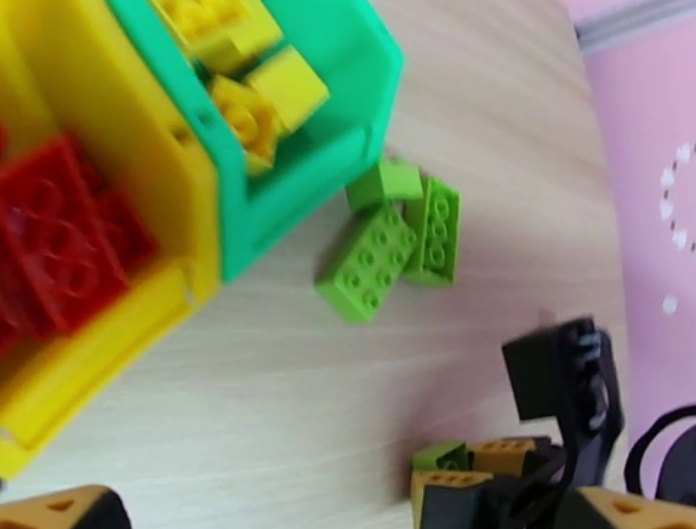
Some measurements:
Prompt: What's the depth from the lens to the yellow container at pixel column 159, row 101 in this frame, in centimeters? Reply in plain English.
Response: The yellow container at pixel column 159, row 101 is at a depth of 15.1 centimeters.

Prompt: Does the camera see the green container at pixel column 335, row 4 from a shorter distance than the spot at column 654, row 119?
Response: Yes.

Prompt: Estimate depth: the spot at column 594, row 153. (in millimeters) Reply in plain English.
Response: Along the camera's viewing axis, the spot at column 594, row 153 is 571 millimeters out.

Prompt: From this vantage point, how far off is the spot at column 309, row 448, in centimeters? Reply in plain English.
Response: The range from the camera to the spot at column 309, row 448 is 25.8 centimeters.

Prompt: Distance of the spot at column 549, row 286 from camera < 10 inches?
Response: No.

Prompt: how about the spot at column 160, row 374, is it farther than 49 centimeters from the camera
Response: No.

